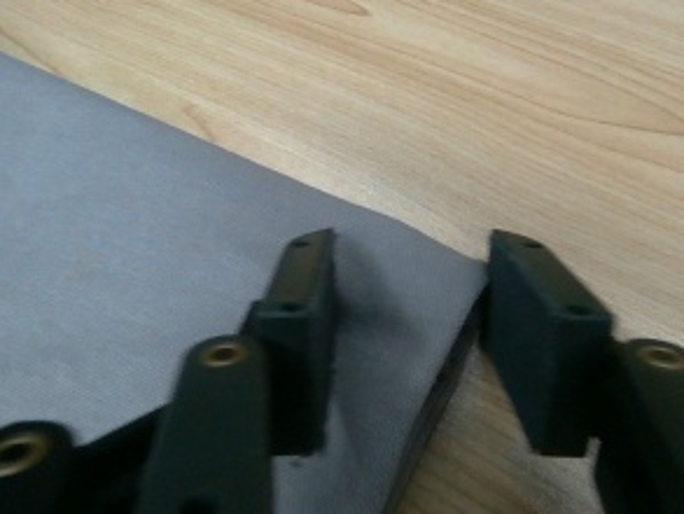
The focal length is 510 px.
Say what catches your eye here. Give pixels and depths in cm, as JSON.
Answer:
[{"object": "cloth", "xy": [43, 253], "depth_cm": 11.5}]

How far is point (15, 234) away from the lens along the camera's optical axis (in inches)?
4.68

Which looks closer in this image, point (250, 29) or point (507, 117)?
point (507, 117)

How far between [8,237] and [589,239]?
136mm

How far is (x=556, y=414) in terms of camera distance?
0.231 ft

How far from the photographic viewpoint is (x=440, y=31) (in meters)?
0.15

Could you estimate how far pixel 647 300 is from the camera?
0.362ft

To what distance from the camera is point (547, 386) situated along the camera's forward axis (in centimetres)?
7.0

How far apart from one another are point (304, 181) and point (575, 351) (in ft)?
0.27

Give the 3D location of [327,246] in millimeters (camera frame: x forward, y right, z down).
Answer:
(95, -3, -2)

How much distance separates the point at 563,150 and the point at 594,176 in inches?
0.41

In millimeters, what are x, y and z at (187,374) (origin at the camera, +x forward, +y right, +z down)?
(66, -20, 15)

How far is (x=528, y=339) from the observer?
7.6cm

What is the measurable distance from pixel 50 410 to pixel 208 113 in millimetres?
90

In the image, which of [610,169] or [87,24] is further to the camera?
[87,24]

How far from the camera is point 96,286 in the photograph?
108 millimetres

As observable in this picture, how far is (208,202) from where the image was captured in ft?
0.39

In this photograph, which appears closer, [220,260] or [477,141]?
[220,260]
